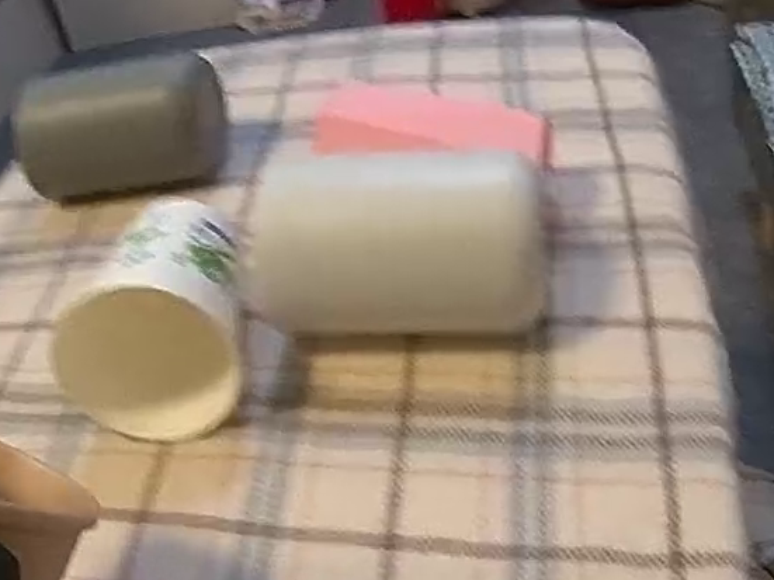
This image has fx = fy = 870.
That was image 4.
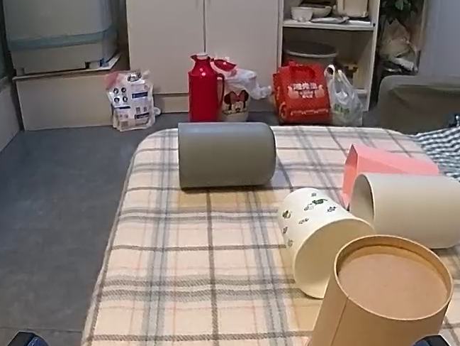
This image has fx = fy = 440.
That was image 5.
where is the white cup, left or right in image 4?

left

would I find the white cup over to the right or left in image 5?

right

